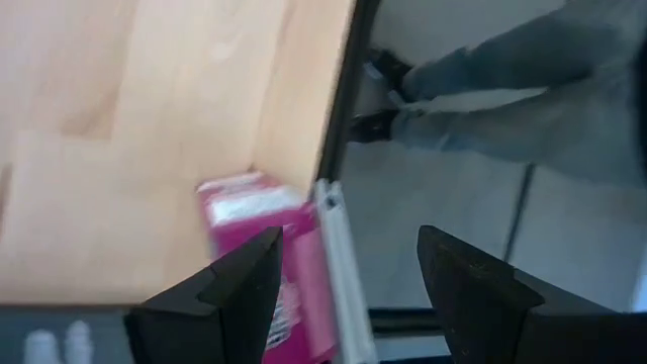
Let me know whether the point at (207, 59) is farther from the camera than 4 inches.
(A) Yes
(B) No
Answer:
A
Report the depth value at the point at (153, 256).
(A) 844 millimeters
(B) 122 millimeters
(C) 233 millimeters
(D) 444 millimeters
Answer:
C
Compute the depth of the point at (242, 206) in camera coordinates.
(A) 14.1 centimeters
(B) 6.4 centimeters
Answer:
A
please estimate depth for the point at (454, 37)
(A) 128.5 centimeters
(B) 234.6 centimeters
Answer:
A
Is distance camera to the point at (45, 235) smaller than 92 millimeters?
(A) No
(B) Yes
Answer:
A
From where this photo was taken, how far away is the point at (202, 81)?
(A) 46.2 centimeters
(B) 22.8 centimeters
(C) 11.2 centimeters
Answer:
B
